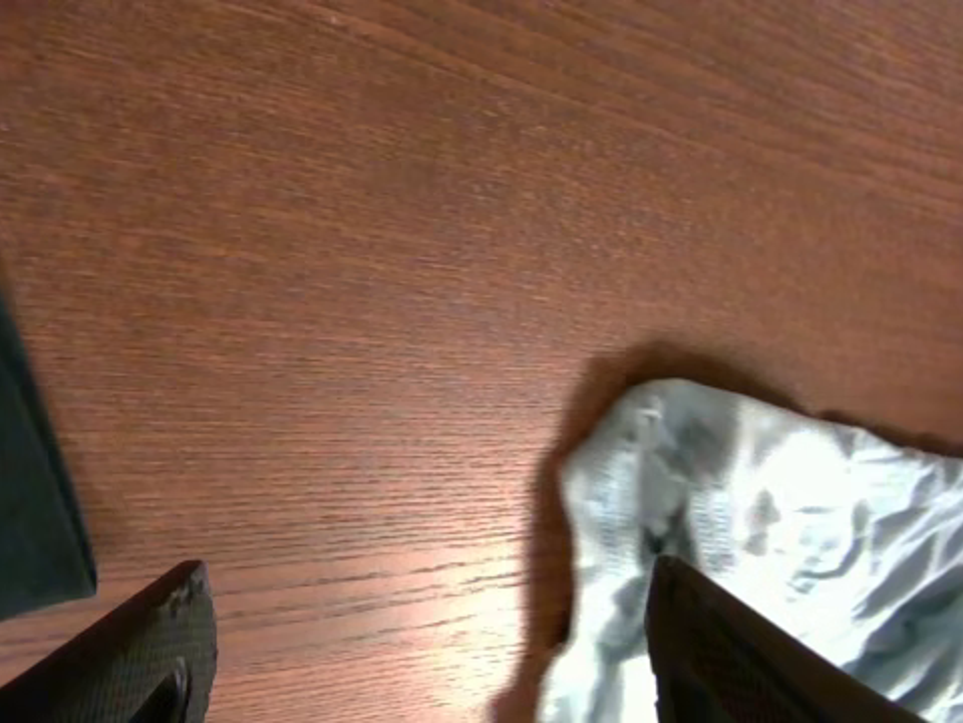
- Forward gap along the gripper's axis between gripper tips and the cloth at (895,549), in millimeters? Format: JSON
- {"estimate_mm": 157}
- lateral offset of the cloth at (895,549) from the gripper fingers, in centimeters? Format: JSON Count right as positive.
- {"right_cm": 21.0}
